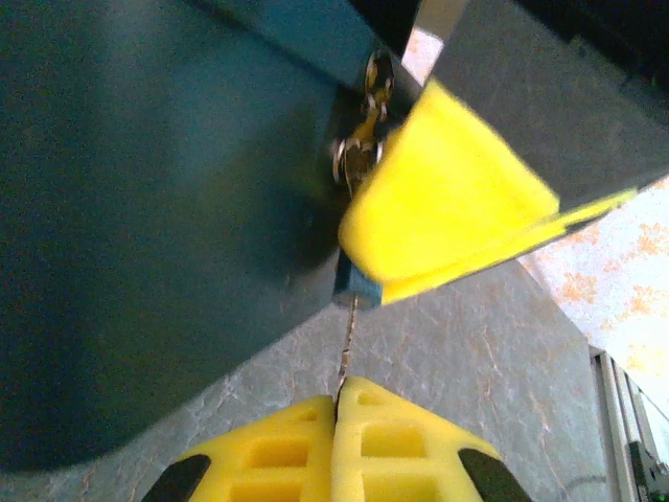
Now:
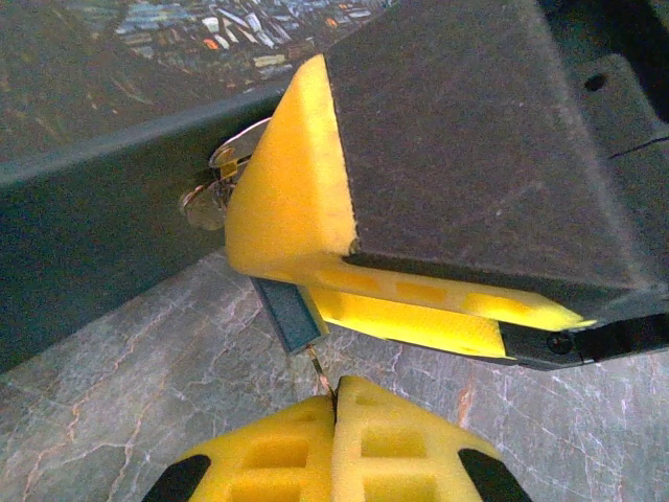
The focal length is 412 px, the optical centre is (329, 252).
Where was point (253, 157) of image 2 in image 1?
moved
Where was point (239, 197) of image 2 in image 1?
moved
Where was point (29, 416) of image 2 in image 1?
[51, 485]
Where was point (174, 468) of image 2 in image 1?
on the gripper
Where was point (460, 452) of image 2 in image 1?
on the gripper
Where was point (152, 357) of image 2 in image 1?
[143, 437]
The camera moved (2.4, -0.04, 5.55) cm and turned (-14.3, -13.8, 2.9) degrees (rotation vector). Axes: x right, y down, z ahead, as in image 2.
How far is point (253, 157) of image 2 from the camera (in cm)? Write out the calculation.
Same point in image 1: it moved, so can't triangulate
Estimated depth ≈ 7.8 cm
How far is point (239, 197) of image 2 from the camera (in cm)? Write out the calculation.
Same point in image 1: it moved, so can't triangulate
Estimated depth ≈ 8.1 cm
